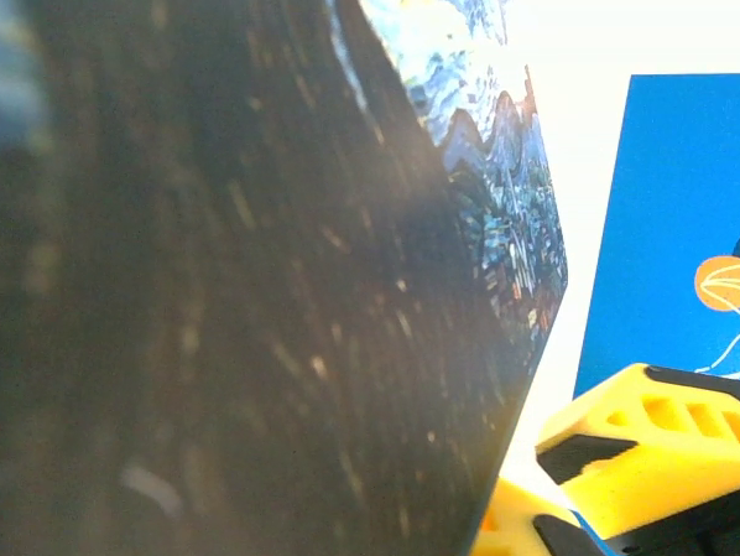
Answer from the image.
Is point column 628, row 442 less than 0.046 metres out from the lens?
No.

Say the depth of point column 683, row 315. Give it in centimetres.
About 57 centimetres.

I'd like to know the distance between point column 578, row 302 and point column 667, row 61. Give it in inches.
About 12 inches.

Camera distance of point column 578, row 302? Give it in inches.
About 24 inches.

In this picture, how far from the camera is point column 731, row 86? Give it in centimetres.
About 54 centimetres.

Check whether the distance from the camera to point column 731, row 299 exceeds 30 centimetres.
Yes.

